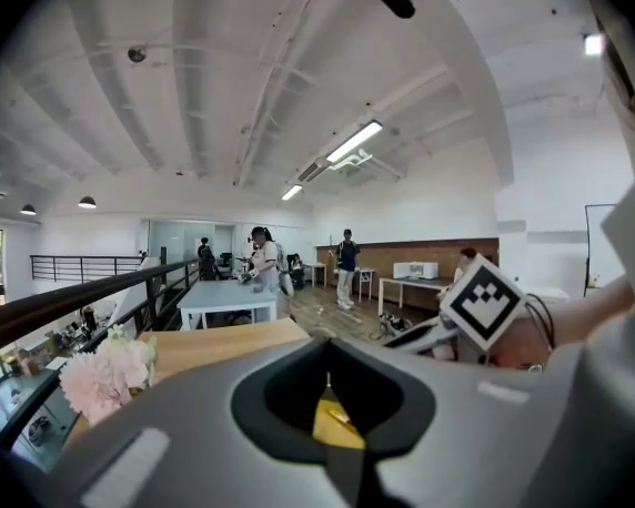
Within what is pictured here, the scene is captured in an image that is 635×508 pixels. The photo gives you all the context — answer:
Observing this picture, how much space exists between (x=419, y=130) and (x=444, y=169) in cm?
86.0

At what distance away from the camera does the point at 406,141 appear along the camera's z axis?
8.157 feet

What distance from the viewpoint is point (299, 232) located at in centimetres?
613.0

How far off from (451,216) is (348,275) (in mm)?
2249

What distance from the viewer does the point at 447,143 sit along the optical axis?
88.64 inches

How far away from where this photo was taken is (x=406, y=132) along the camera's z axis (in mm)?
2284

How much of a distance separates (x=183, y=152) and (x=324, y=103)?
3662mm

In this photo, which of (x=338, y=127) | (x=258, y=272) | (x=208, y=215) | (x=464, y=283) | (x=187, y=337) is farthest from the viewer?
(x=208, y=215)

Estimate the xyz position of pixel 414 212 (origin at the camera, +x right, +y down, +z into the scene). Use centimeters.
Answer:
(195.1, -84.9, 303.1)

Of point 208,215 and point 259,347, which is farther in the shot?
point 208,215

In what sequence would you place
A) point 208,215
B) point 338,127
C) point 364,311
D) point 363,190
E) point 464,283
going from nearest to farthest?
point 464,283
point 338,127
point 364,311
point 363,190
point 208,215

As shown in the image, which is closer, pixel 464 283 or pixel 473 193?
pixel 464 283

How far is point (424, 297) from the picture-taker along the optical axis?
9.470 ft

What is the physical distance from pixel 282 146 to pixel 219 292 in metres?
3.238

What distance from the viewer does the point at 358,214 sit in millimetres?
4358

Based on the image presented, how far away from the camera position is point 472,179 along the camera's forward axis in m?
2.033

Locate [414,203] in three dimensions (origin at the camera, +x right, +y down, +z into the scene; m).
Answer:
(1.956, -1.032, 3.017)

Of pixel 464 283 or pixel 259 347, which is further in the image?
pixel 259 347

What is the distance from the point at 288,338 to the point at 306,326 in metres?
1.981

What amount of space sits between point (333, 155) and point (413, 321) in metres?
3.183

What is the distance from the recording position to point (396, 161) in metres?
3.156

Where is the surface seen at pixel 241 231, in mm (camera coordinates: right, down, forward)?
(-2618, -786, 5495)

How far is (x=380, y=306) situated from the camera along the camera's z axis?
2986 mm
